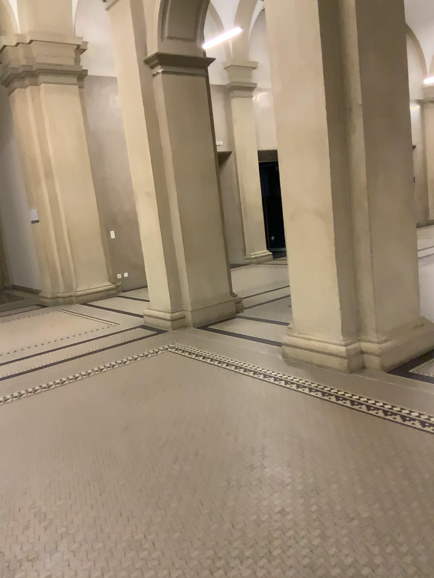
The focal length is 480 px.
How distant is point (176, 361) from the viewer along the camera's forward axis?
4.53 meters

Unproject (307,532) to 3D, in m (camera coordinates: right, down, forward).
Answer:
(0.39, 1.06, 2.02)

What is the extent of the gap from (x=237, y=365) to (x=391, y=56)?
110 inches

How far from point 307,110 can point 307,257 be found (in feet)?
3.84

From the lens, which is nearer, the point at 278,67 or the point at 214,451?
the point at 214,451

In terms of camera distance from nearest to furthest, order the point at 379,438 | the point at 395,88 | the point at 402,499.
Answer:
the point at 402,499, the point at 379,438, the point at 395,88

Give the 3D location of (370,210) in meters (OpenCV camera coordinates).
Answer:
(1.24, -0.58, 3.84)

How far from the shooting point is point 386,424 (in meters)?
2.87

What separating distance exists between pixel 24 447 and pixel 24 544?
1.07m

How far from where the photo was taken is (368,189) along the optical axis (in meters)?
3.78

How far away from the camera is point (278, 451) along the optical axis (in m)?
2.69

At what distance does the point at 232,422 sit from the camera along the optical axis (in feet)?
10.2

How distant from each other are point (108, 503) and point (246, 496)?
27.3 inches

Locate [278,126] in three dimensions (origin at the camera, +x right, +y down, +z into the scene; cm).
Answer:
(51, -130, 396)

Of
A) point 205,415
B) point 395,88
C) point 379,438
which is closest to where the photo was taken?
point 379,438

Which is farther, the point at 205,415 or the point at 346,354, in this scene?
the point at 346,354

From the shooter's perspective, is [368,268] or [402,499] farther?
[368,268]

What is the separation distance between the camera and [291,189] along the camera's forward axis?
4.01m

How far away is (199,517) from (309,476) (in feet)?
1.97

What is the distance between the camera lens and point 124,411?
11.5ft

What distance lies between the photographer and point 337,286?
3822mm

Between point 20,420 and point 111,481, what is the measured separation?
1.34m

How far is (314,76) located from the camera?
3.68 meters
